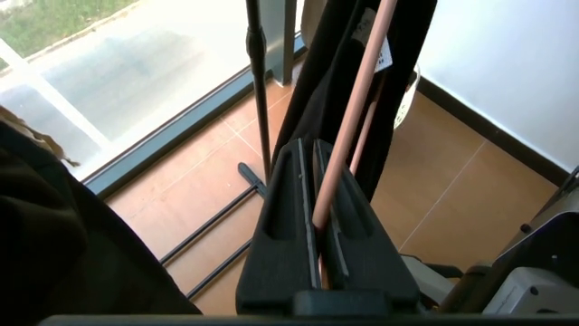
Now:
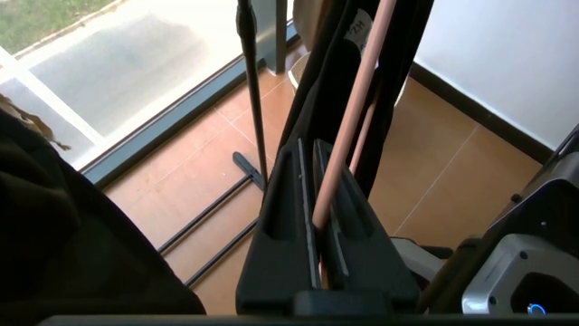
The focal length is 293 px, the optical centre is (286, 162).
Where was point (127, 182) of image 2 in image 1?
[131, 191]
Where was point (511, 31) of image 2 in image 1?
[520, 48]
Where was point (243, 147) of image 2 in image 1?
[249, 157]
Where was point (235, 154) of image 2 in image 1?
[240, 165]
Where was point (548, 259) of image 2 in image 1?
[560, 295]
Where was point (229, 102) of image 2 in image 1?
[236, 112]
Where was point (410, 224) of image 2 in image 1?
[415, 239]
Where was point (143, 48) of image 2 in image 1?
[153, 58]
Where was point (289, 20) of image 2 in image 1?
[297, 32]
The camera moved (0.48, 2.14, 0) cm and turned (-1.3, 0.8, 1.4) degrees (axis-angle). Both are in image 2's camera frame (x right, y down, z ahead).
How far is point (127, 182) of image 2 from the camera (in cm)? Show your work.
In image 1: (131, 191)
Lens distortion: small
Without the rotation = (131, 191) rotated by (1.3, -0.8, -1.4) degrees = (127, 188)
Shift in y = 188 - 182 = 6 px, too small to triangulate
Estimated depth ≈ 118.8 cm
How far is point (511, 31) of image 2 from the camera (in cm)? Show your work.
In image 1: (520, 48)
Lens distortion: small
Without the rotation = (520, 48) rotated by (1.3, -0.8, -1.4) degrees = (513, 36)
Shift in y = 36 - 31 = 5 px, too small to triangulate
Estimated depth ≈ 101.9 cm
